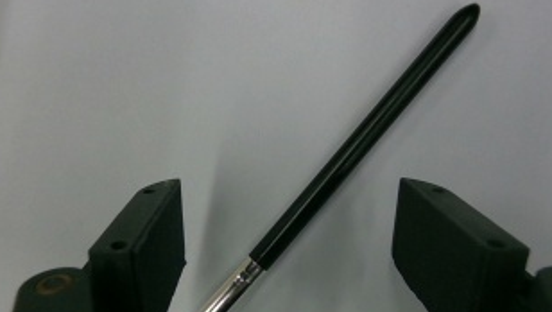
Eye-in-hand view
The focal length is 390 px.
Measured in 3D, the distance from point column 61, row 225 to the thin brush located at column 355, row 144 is 4in.
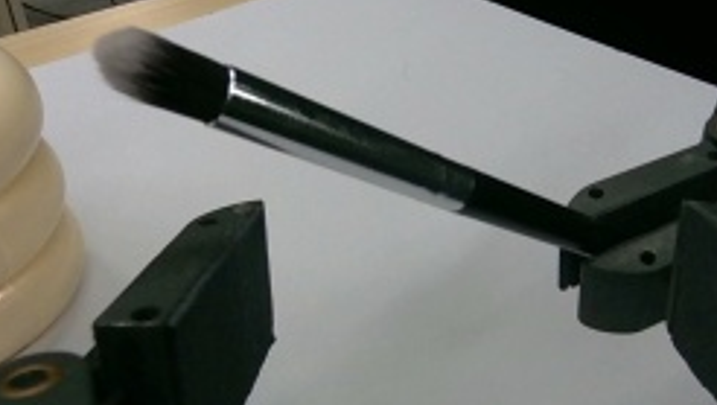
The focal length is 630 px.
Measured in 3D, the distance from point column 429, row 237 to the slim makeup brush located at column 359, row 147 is 9in.
